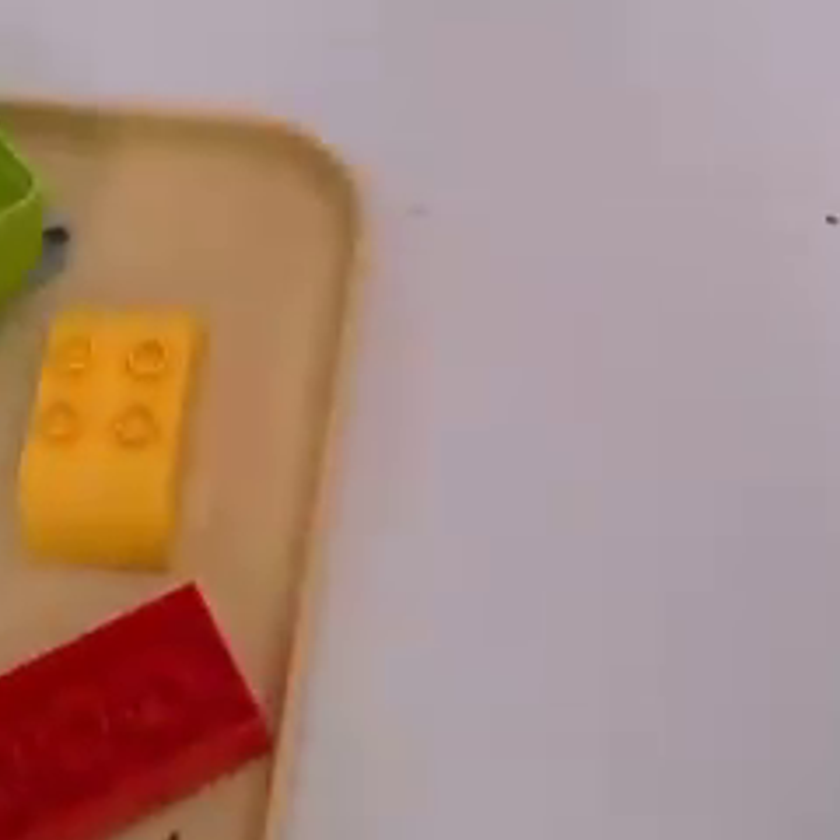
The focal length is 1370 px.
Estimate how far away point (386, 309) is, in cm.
33.6
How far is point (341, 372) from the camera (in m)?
0.32
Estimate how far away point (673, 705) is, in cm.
28.0
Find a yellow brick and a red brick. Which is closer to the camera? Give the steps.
Yellow brick: pixel (113, 432), depth ≈ 28.8 cm
Red brick: pixel (78, 747), depth ≈ 25.0 cm
Comparison: 25.0 < 28.8
Answer: red brick
